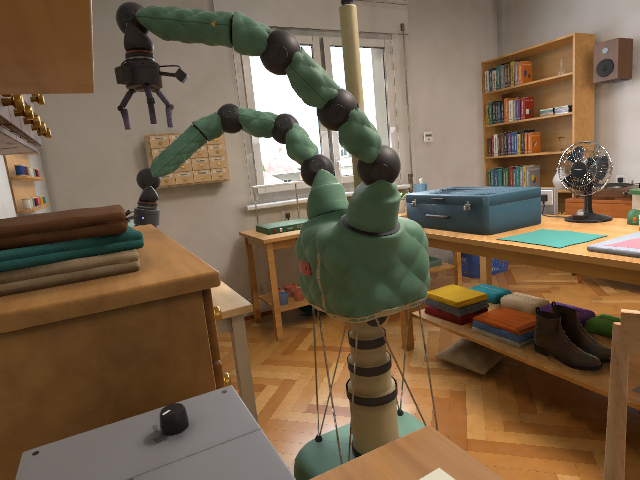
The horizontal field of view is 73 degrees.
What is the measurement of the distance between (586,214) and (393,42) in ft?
8.09

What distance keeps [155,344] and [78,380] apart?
3.59 inches

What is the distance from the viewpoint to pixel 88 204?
114.31 inches

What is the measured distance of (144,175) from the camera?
1.40 metres

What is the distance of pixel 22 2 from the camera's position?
190mm

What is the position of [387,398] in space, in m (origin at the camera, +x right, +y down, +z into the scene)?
(0.217, 0.510, 1.380)

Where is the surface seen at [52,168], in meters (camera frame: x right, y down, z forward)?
(-1.739, -0.465, 2.786)

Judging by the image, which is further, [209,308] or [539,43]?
[539,43]

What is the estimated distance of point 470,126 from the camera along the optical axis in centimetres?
441.0

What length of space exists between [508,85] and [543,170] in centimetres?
89.2

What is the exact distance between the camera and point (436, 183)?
4.29 meters

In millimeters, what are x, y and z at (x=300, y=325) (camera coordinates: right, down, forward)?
(-149, 654, 3276)

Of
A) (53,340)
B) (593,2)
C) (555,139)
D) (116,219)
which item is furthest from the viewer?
(555,139)

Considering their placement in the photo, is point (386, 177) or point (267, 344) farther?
point (267, 344)

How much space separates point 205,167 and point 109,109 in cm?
72.7

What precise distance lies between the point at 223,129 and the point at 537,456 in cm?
170.6

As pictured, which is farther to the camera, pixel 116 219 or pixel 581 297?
pixel 581 297

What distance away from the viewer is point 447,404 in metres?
2.06

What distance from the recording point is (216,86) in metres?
3.20

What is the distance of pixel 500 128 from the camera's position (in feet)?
14.82

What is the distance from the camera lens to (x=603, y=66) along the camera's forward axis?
3385 mm

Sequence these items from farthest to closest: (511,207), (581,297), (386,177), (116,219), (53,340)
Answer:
1. (581,297)
2. (511,207)
3. (386,177)
4. (116,219)
5. (53,340)

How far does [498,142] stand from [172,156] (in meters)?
3.75
